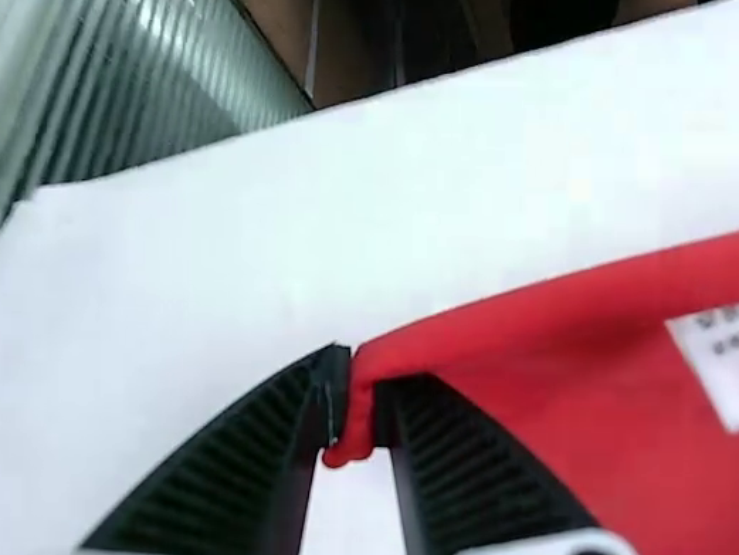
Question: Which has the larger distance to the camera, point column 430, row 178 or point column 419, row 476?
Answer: point column 430, row 178

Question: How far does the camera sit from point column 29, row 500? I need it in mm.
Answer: about 419 millimetres

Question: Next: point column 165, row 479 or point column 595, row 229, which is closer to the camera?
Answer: point column 165, row 479

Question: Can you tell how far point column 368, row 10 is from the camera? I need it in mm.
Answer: about 1609 millimetres

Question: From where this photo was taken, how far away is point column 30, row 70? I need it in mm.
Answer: about 679 millimetres

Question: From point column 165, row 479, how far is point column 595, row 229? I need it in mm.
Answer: about 311 millimetres

